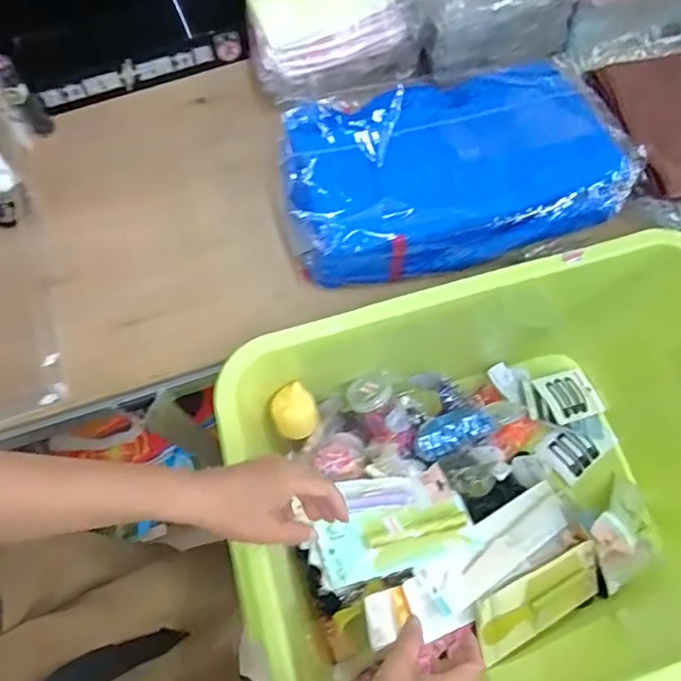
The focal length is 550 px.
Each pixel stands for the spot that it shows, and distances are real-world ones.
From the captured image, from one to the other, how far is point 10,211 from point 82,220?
83 mm

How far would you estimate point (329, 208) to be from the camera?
565mm

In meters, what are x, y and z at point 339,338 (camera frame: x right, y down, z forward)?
(-0.001, -0.002, 0.563)

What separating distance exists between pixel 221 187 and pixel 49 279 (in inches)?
8.71

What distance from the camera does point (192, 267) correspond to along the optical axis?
0.634 meters

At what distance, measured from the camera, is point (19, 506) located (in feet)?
1.150

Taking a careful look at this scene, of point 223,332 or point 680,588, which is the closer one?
point 223,332

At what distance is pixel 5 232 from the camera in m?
0.640

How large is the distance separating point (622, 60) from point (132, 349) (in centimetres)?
66.3

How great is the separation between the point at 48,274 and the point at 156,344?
15.3 cm

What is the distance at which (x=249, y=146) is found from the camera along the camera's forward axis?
2.229 feet

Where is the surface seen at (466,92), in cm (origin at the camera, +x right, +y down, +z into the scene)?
(13.8, -27.2, 60.7)

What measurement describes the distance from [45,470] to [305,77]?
520 millimetres

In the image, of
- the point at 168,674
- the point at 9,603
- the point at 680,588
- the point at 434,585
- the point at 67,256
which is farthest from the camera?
the point at 680,588

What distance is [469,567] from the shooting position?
23.32 inches

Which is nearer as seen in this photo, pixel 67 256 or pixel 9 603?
pixel 9 603

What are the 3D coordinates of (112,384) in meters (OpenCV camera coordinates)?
(-0.237, 0.046, 0.578)

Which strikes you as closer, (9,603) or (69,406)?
(9,603)

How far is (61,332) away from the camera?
1.970 ft

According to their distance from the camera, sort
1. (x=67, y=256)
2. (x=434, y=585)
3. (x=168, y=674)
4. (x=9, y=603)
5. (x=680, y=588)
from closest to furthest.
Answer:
(x=9, y=603)
(x=168, y=674)
(x=434, y=585)
(x=67, y=256)
(x=680, y=588)

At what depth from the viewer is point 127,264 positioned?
63.3cm

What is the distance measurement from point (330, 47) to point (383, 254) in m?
0.277

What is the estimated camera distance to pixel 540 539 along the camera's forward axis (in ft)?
2.195
